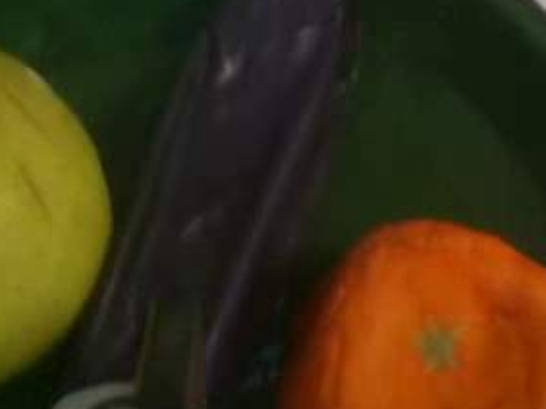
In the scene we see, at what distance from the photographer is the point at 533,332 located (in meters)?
0.25

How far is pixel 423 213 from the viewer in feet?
0.95

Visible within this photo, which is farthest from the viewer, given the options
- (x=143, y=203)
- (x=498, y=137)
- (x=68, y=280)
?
(x=498, y=137)

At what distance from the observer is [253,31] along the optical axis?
0.27 m

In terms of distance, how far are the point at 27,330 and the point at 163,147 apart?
0.185 ft

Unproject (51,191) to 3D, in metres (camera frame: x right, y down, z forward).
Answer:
(-0.042, -0.002, 0.218)

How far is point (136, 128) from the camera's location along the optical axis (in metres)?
0.29

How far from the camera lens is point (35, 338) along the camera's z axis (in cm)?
22.3

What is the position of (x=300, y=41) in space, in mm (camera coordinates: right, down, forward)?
(6, -38, 271)

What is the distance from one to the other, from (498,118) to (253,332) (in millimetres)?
86

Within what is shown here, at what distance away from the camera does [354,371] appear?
9.55 inches

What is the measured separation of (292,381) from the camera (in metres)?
0.26

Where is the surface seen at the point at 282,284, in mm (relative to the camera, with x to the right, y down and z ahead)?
(2, 18, 270)

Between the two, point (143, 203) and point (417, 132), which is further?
point (417, 132)

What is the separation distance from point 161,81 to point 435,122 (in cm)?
7.0

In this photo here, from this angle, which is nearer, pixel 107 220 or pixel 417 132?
pixel 107 220

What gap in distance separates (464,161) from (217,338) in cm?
8.5

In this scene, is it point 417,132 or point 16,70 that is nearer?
point 16,70

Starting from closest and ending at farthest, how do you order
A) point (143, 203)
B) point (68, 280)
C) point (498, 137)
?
point (68, 280)
point (143, 203)
point (498, 137)

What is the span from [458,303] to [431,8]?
0.08 metres

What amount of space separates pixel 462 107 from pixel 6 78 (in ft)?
0.41

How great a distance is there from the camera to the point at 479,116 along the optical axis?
11.61 inches

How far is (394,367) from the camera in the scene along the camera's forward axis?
0.794 feet
